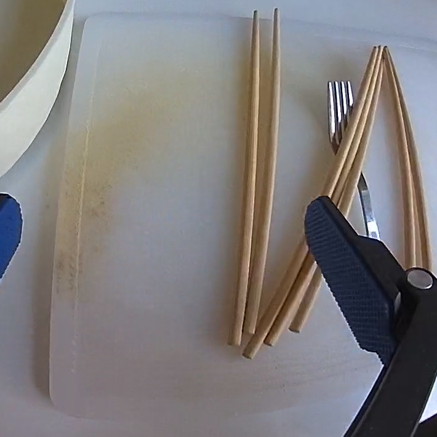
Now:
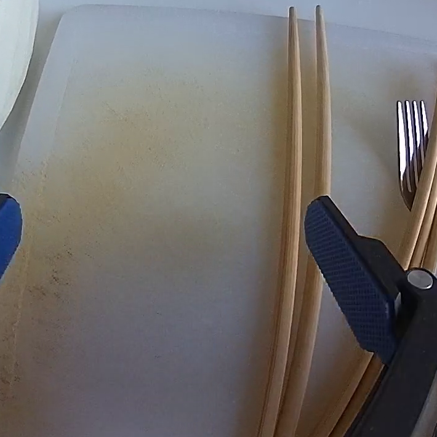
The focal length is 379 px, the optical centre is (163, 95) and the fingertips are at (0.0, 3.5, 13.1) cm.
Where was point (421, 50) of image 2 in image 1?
[360, 39]
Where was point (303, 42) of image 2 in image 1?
[263, 39]
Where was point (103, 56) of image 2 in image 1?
[120, 53]
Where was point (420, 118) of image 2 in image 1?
[347, 94]
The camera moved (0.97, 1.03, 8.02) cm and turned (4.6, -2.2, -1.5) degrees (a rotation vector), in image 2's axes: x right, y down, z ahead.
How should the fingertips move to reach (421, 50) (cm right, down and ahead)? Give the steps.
In image 1: (360, 39)
Lens distortion: too large to triangulate
Depth ≈ 21.2 cm
Right of the camera ≈ 17.5 cm
Down from the camera ≈ -3.0 cm
Offset = (right, down, depth) - fingertips = (17.5, -3.0, 21.2) - (0.0, 3.5, 13.1) = (17.5, -6.5, 8.1) cm
Between the fingers? no
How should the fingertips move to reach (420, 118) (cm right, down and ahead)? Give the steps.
In image 1: (347, 94)
Lens distortion: too large to triangulate
Depth ≈ 15.4 cm
Right of the camera ≈ 12.6 cm
Down from the camera ≈ 1.1 cm
Offset = (right, down, depth) - fingertips = (12.6, 1.1, 15.4) - (0.0, 3.5, 13.1) = (12.6, -2.4, 2.3) cm
Between the fingers? no
